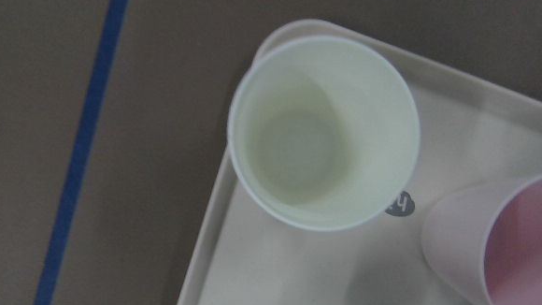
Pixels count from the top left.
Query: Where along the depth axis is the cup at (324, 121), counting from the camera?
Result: 0.256m
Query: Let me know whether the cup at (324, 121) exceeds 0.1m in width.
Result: no
